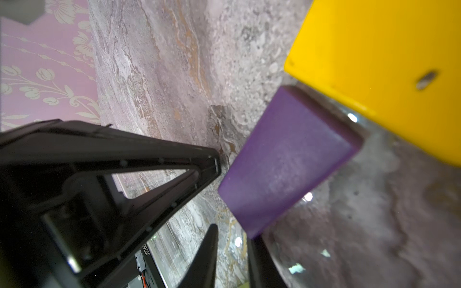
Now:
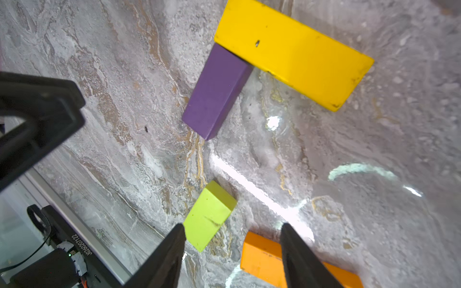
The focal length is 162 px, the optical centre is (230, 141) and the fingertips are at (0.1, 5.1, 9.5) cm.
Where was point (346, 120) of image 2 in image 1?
out of view
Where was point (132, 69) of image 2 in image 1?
[173, 95]
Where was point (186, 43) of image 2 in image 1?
[235, 61]
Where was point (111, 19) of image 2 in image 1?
[154, 33]
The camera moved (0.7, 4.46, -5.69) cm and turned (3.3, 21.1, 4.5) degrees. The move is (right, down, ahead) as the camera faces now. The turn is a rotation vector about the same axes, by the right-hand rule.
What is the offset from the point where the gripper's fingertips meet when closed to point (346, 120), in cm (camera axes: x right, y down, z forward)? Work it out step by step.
Same point in image 1: out of view, so can't triangulate
Estimated depth ≈ 10.5 cm
Right of the camera = (x - centre x) · depth / focal length = (346 - 230) · 10.5 / 162 = 7.5 cm
Down from the camera = (y - centre y) · depth / focal length = (120 - 141) · 10.5 / 162 = -1.4 cm
Offset = (right, down, depth) - fingertips = (7.5, -1.4, 10.5) - (0.1, 5.1, 9.5) = (7.4, -6.5, 1.0) cm
Would the fingertips close on that exact spot? no
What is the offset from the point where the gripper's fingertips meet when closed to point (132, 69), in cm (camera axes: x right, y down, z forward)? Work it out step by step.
Same point in image 1: (173, 95)
Lens distortion: small
With the camera's turn undone = (173, 95) rotated by (-3.3, -21.1, -4.5) degrees = (89, 104)
Shift in x = 89 - 132 = -43 px
Pixels from centre = 89 - 230 = -141 px
Depth = (focal length · move right - pixels from centre · move ahead) / shift = (162 · 0.7 - (-141) · (-5.69)) / (-43) = (113.4 - 802.29) / (-43) = -688.89 / (-43) = 16.0 cm
Right of the camera ≈ -9.7 cm
Down from the camera ≈ -6.6 cm
Offset = (right, down, depth) - fingertips = (-9.7, -6.6, 16.0) - (0.1, 5.1, 9.5) = (-9.8, -11.7, 6.5) cm
Would the fingertips close on that exact spot? no
